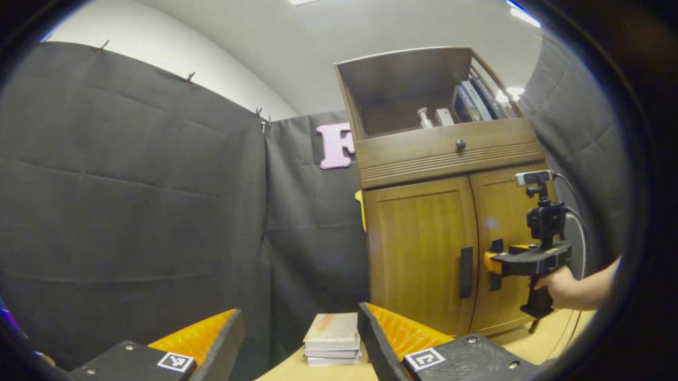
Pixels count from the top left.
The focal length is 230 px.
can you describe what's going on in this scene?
a brown wooden cabinet with an open shelf on top stands in front of dark curtains, with a small stack of books or pads near its base. on the right, someone's hand holds a black gripper device by the cabinet doors. the orange and black jaws of another gripper show at the bottom of the view.

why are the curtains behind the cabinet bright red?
they aren't red, the curtains are dark grey or black.

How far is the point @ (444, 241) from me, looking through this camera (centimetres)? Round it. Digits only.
50

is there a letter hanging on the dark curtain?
yes, there is

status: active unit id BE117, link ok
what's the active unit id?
it's BE117

